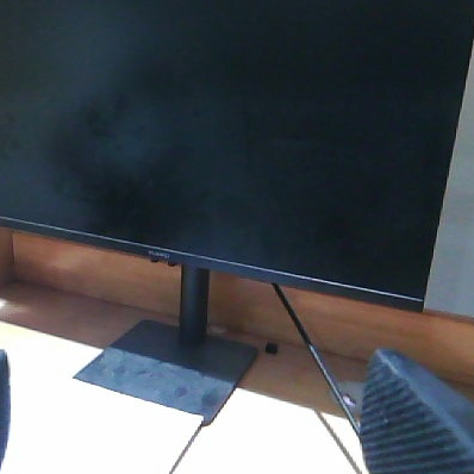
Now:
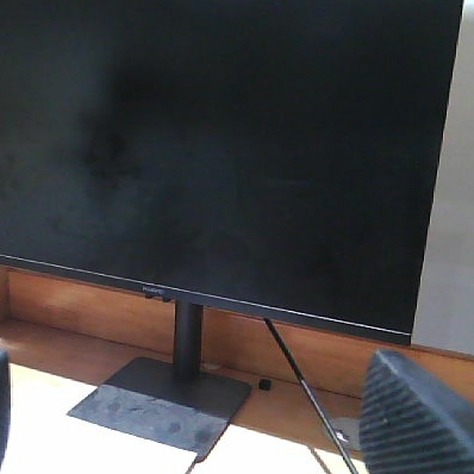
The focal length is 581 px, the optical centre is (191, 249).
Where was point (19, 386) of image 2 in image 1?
[25, 349]
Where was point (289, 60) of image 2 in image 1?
[302, 11]
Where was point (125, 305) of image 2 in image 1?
[131, 268]
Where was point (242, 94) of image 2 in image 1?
[251, 49]
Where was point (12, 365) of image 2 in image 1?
[18, 327]
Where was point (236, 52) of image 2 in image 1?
[245, 4]
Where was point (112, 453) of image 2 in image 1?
[118, 416]
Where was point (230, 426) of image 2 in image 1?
[236, 390]
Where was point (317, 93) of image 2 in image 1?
[331, 47]
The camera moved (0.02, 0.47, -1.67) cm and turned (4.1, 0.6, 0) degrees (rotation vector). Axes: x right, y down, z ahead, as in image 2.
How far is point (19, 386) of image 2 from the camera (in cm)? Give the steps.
Match in image 1: (25, 349)
Lens distortion: small
With the camera's turn undone = (25, 349) rotated by (-4.1, -0.6, 0) degrees = (16, 393)
Shift in y = 393 - 386 = 7 px, too small to triangulate
Depth ≈ 74.9 cm
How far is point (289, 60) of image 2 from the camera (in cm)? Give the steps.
Match in image 1: (302, 11)
Lens distortion: small
With the camera's turn undone = (302, 11) rotated by (-4.1, -0.6, 0) degrees = (293, 59)
Shift in x = 293 - 289 = 4 px, too small to triangulate
Depth ≈ 55.9 cm
